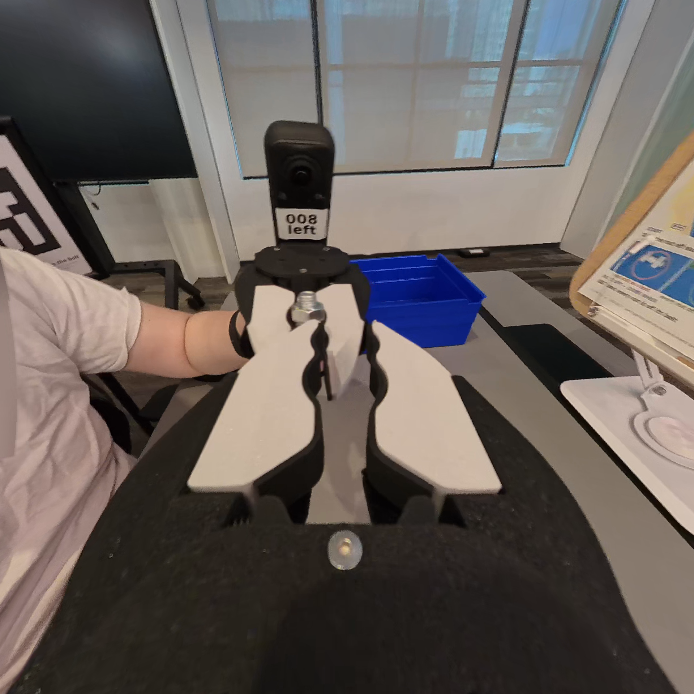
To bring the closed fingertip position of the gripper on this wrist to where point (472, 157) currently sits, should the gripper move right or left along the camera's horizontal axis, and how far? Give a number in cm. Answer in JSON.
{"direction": "right", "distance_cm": 114.7}

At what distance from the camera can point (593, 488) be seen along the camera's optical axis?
31.9 centimetres

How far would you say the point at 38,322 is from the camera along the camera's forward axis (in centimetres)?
30.8

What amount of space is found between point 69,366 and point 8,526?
160 mm

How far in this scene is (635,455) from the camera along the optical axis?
0.343 metres

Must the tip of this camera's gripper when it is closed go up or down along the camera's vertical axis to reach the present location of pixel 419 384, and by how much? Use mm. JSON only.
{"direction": "down", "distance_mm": 21}

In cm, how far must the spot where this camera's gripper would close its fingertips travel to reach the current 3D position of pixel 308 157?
12.1

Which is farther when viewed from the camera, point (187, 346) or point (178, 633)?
point (187, 346)

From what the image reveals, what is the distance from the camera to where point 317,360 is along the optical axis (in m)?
0.101

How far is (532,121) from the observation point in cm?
254.6

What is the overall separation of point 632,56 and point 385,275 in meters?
3.445

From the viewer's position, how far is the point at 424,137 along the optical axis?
2.540m

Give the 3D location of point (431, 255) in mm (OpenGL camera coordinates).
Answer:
(885, 956, -3039)

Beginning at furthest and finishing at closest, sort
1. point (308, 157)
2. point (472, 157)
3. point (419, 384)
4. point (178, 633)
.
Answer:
1. point (472, 157)
2. point (308, 157)
3. point (419, 384)
4. point (178, 633)

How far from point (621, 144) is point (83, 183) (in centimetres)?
439.6

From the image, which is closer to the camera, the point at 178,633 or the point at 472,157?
the point at 178,633

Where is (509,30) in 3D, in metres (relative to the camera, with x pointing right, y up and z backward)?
(1.229, 2.395, -2.207)

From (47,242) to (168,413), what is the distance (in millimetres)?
518

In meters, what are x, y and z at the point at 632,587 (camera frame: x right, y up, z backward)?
(0.245, -0.206, -0.250)

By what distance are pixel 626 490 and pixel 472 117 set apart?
313.2 cm

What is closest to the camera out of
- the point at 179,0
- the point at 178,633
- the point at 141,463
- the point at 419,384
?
the point at 178,633

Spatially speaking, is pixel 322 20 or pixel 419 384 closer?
pixel 419 384

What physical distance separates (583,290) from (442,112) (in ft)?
9.378

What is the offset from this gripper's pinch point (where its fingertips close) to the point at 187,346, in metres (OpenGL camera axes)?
(-0.228, -0.009, -0.276)

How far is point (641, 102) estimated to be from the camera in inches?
88.89

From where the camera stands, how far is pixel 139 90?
1188 mm

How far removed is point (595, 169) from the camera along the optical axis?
2.670 m
